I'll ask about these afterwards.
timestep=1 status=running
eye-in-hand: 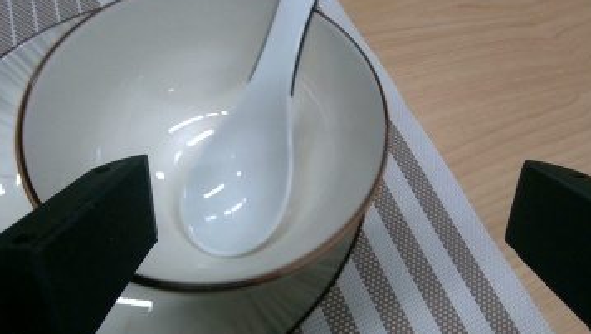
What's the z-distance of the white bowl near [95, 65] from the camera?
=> 13.2 cm
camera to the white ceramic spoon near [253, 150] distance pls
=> 14.5 cm
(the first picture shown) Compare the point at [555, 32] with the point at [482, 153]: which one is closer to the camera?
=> The point at [482, 153]
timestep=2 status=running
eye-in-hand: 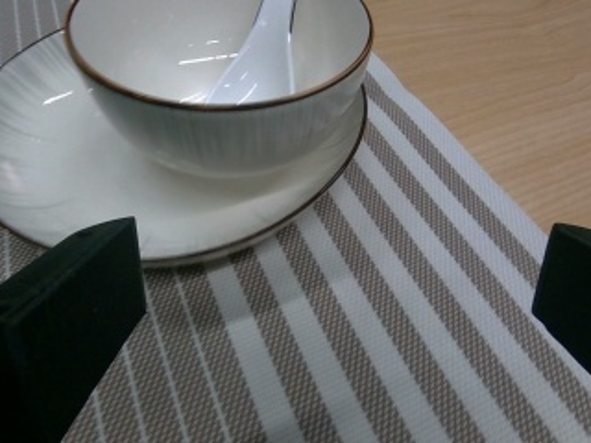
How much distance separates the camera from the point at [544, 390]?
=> 14.6 cm
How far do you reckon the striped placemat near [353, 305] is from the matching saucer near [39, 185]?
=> 15.0 cm
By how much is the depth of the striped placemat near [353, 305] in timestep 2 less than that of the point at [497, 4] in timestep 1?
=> 9.6 cm
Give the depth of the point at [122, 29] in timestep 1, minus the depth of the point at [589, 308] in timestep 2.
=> 5.8 cm
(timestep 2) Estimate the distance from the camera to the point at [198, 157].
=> 14.1 cm
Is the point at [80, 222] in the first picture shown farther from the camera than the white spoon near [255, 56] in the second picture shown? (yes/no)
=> No
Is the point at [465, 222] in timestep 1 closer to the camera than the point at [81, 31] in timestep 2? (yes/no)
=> No
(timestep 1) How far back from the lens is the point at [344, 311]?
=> 16.2 cm
